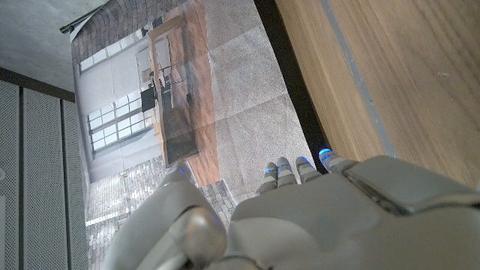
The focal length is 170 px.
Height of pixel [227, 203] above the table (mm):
310
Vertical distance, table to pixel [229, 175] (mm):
286
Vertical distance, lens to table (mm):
142
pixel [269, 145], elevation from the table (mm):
155
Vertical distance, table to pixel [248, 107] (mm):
183
